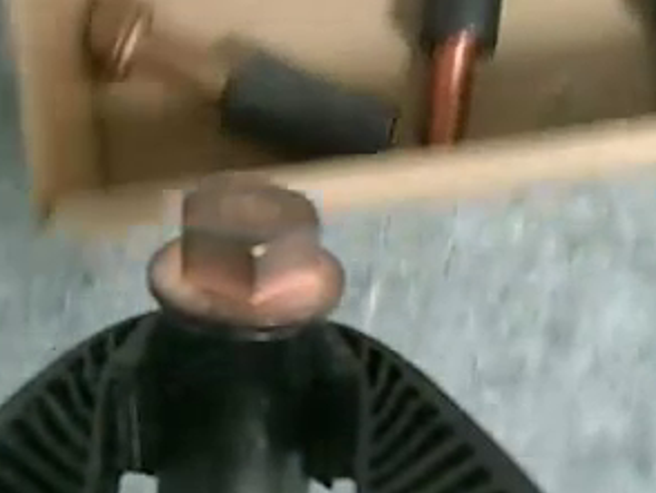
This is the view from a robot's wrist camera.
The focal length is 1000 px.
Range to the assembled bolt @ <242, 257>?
Roughly 4.2 in
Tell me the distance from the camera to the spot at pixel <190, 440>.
Roughly 4.5 in
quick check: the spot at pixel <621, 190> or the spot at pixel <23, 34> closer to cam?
The spot at pixel <23, 34>
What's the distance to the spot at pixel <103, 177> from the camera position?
Roughly 8.9 in
